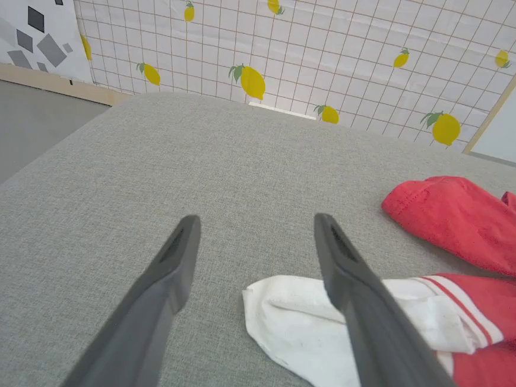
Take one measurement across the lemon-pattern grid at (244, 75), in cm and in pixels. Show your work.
Real size: about 124.3 cm
Endpoints: (91, 75), (513, 75)
Size in the image = 513 - 91 = 422 px
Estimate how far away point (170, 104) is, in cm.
39.5
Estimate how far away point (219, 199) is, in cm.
25.2
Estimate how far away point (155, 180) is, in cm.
26.6
